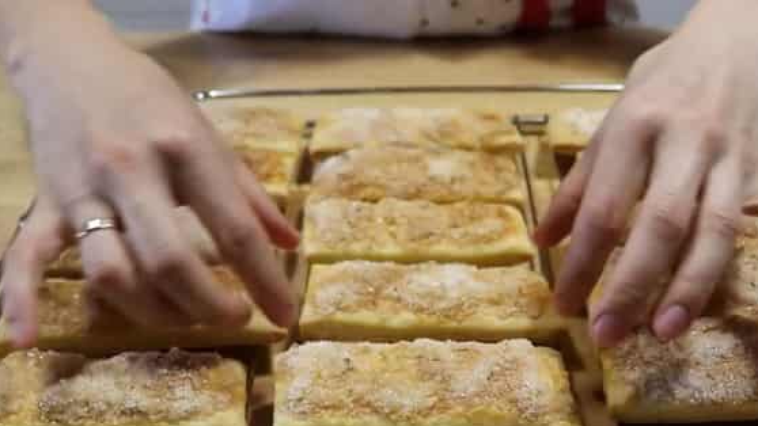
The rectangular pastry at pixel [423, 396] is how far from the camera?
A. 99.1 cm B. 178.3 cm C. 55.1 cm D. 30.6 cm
C
